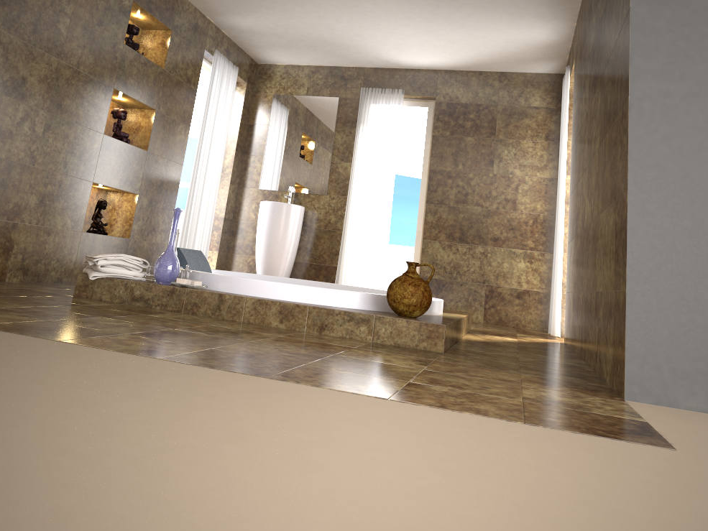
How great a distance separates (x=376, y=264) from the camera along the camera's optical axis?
6.32m

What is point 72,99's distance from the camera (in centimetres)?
408

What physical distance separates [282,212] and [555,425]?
4777mm

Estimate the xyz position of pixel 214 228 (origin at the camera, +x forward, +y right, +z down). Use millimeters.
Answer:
(6587, -1460, -383)

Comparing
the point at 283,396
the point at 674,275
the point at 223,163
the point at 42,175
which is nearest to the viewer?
the point at 283,396

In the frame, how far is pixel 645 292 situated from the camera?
222cm

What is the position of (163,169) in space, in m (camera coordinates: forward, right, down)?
(5.31, -1.64, -0.81)

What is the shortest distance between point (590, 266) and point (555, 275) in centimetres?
186

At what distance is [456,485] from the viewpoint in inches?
42.0

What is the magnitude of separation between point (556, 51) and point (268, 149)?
315 centimetres

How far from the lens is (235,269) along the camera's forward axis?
22.1ft

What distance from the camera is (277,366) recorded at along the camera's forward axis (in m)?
2.00

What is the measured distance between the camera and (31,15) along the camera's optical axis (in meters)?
3.58

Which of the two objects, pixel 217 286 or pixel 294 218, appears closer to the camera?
pixel 217 286

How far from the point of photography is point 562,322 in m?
5.74

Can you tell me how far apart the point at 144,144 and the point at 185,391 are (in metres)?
4.01

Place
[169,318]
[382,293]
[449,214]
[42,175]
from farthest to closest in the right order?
[449,214]
[382,293]
[42,175]
[169,318]

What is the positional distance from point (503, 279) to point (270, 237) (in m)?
2.27

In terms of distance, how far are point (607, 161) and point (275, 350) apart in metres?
1.66

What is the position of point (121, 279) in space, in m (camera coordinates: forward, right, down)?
(3.42, -1.24, 0.07)

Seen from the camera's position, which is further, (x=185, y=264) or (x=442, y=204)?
(x=442, y=204)

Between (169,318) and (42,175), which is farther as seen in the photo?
(42,175)

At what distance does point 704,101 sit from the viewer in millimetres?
2188
